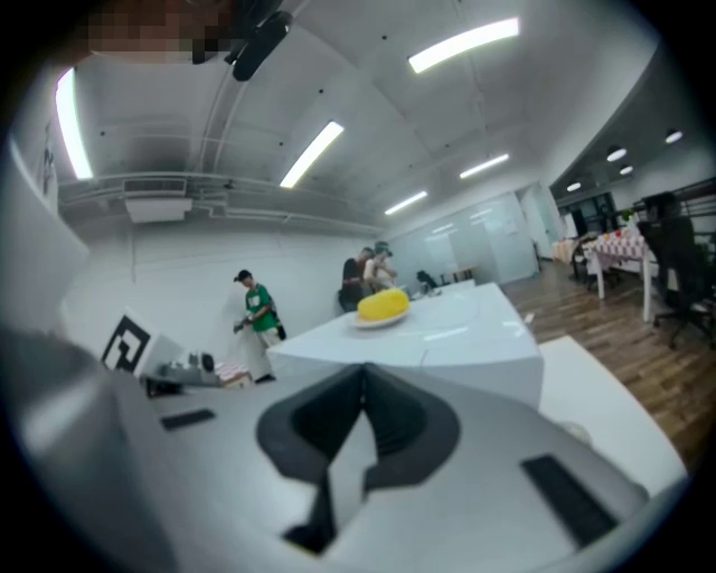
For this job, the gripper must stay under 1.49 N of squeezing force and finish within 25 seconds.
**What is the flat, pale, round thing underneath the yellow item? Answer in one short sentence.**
It is a white plate.

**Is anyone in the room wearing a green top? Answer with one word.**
Yes

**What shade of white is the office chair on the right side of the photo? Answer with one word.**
Black

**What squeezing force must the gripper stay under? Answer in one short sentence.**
The gripper must stay under 1.49 N.

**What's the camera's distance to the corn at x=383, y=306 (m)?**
roughly 0.28 meters

